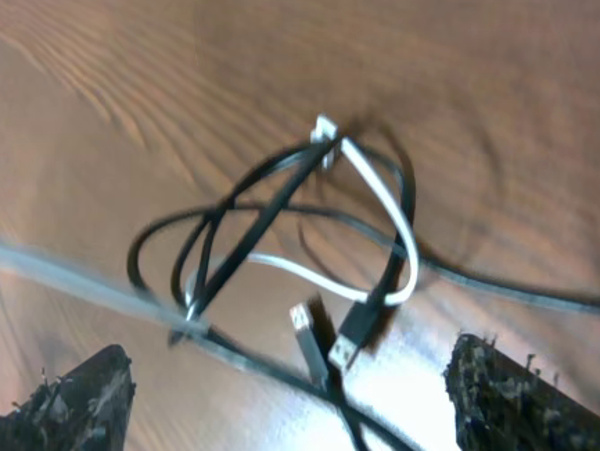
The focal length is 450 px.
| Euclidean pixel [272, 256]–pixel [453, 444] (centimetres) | 13.5 |
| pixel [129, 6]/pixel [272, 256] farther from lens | pixel [129, 6] |
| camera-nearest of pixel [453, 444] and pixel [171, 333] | pixel [453, 444] |
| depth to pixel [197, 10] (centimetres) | 33.9 |
